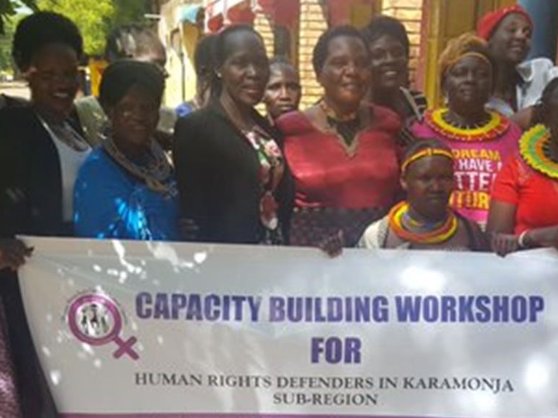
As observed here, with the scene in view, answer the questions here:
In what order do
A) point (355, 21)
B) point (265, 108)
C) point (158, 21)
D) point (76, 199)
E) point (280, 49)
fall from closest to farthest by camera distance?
point (76, 199) < point (265, 108) < point (355, 21) < point (280, 49) < point (158, 21)

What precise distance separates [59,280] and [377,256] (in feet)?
3.60

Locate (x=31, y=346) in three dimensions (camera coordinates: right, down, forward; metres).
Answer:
(-0.87, 0.49, 2.85)

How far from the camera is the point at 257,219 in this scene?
286 centimetres

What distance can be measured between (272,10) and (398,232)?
24.8 feet

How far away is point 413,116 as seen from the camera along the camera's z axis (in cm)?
339

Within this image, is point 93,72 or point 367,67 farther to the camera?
point 93,72

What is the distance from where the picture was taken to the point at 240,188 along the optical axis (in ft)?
9.15

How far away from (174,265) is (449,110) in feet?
4.26

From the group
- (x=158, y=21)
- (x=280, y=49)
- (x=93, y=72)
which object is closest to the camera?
(x=93, y=72)

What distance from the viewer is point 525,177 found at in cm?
273

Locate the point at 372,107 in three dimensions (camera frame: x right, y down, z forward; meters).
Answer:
(0.37, -0.40, 3.17)

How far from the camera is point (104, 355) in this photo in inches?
111

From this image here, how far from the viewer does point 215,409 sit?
2863mm

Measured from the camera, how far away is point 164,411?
2862mm

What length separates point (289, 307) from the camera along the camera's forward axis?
9.26ft

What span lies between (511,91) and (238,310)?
6.52 feet

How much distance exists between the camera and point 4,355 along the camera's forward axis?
2.71 metres

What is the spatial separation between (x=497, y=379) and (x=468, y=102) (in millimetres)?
1091

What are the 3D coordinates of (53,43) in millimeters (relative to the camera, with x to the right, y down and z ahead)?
(-792, -580, 2837)

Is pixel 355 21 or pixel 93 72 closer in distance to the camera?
pixel 93 72

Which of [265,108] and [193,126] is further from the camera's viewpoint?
[265,108]

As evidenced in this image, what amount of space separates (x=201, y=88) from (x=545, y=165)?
1.87m
